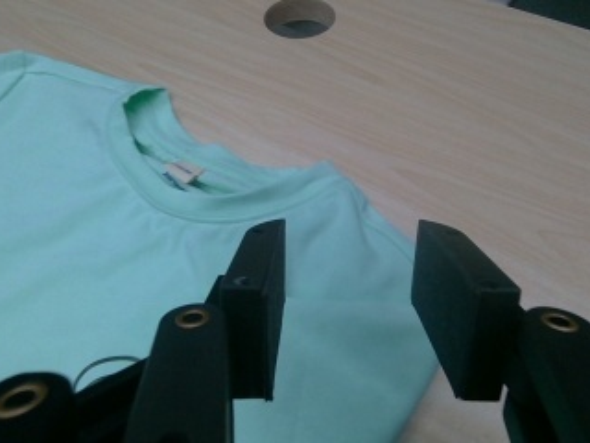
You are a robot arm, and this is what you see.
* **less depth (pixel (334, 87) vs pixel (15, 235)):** pixel (15, 235)
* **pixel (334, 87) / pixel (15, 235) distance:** 0.185 m
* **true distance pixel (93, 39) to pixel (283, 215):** 0.200 m
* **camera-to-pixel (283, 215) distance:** 0.191 m
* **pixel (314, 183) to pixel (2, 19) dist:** 0.276 m
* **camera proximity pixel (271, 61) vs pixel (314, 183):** pixel (314, 183)
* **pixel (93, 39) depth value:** 0.278 m
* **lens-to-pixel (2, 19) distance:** 0.297 m
